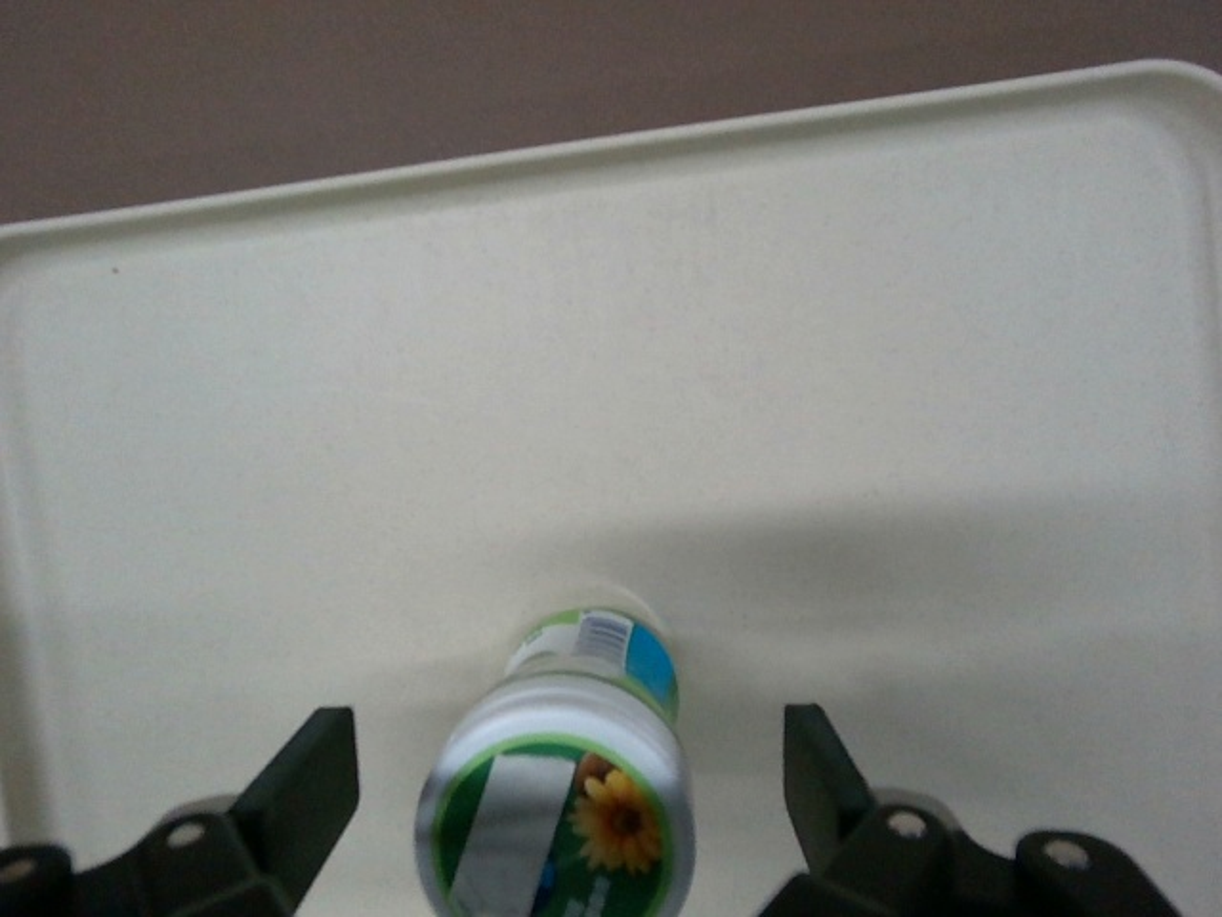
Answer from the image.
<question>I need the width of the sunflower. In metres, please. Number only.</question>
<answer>0.014</answer>
